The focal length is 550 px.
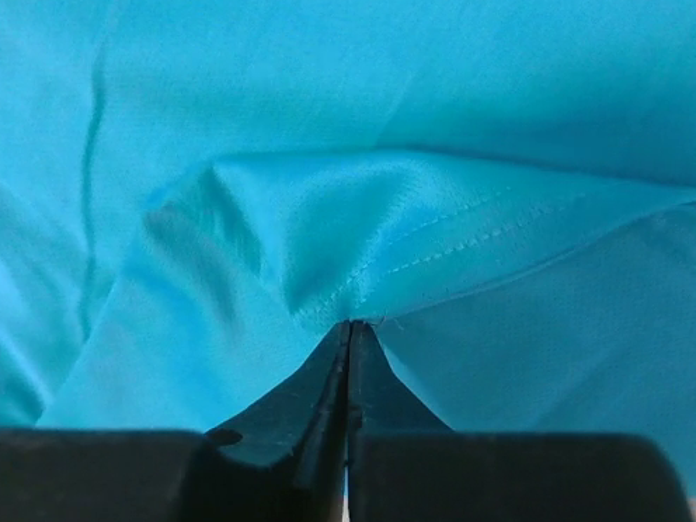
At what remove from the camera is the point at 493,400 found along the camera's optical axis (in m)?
0.160

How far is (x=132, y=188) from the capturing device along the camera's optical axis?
0.157 m

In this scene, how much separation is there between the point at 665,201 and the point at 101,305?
0.163 m

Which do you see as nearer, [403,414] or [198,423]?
[403,414]

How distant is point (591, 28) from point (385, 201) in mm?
60

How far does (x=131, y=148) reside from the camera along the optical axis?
0.151m

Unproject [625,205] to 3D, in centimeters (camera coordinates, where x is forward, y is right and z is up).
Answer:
(12.7, 6.5, 1.3)

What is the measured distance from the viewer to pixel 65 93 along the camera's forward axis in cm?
14.7

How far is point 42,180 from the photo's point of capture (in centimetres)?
16.1

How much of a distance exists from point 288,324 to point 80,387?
80 millimetres

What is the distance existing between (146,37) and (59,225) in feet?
0.214

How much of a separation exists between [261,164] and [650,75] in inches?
3.69

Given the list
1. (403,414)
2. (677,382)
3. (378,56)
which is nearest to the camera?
(403,414)

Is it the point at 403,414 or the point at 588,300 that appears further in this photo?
the point at 588,300

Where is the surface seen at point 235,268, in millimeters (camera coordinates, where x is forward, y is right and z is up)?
(157, -32, -2)

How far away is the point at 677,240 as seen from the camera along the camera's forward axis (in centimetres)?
13.2

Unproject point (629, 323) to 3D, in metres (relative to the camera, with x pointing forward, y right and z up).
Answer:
(0.144, 0.075, -0.017)

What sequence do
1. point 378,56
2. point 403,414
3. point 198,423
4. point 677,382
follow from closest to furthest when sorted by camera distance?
point 403,414
point 378,56
point 677,382
point 198,423

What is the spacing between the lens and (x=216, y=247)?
15.5 centimetres

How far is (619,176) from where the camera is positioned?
0.129 meters

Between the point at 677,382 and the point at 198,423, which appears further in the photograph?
the point at 198,423

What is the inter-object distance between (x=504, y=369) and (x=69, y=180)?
5.32 inches

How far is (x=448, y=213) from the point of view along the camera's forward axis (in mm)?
134
